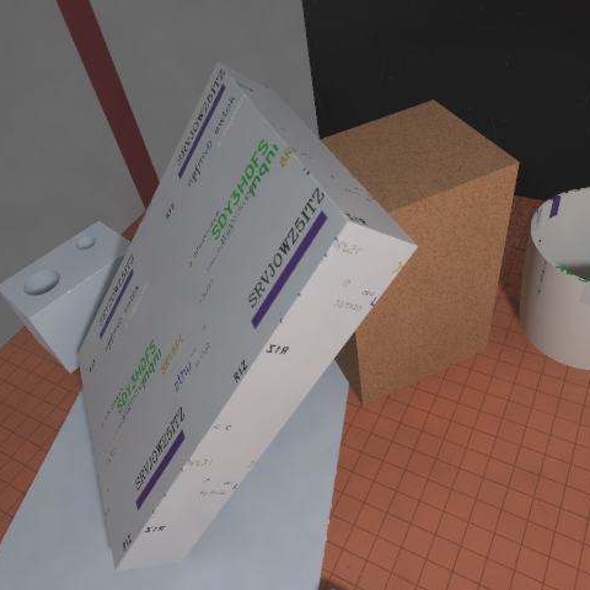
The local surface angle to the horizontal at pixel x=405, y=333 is 90 degrees.
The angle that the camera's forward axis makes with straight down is 44 degrees.
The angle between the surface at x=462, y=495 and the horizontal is 0 degrees.
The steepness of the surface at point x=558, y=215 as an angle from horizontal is 89 degrees.
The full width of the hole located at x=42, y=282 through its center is 27 mm.
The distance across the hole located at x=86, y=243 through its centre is 16 mm.
